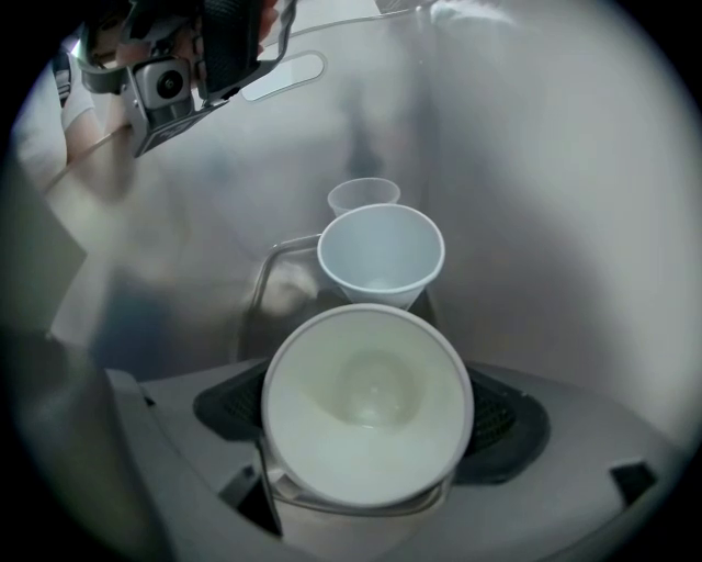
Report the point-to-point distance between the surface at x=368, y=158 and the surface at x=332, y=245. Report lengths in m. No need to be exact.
0.33 m.

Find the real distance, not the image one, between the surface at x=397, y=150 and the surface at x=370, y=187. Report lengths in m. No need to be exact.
0.28 m.

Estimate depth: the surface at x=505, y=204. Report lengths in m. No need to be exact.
0.23 m.

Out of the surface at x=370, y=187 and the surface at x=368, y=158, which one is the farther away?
The surface at x=368, y=158.

